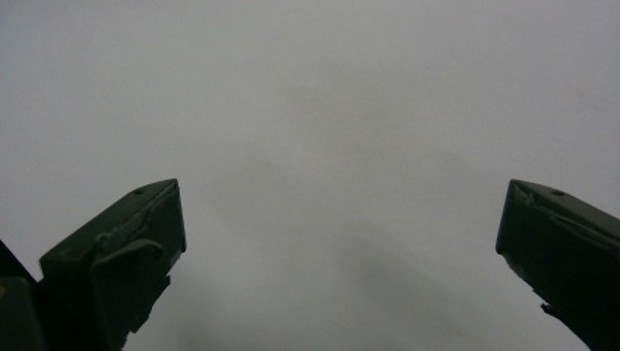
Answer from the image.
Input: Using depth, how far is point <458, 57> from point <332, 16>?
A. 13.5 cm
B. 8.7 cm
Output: B
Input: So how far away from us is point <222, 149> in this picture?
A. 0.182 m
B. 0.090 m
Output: A
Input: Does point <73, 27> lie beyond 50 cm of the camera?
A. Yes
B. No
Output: B
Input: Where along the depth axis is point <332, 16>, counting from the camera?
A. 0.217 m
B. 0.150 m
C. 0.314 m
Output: A
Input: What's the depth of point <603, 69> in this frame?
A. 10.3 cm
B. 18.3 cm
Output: B
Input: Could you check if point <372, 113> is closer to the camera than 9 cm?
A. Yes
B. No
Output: B
